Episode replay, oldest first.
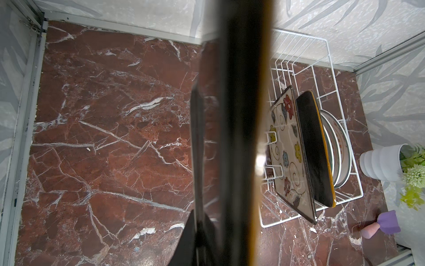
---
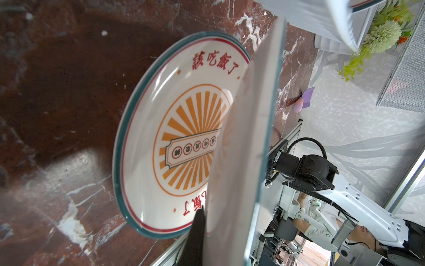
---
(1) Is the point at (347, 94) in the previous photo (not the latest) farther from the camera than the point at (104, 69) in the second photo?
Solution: yes
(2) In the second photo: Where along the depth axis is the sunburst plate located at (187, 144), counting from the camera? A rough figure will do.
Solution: roughly 157 millimeters
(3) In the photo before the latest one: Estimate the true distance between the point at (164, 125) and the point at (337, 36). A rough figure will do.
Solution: roughly 662 millimeters
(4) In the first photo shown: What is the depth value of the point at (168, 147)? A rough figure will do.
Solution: roughly 378 millimeters
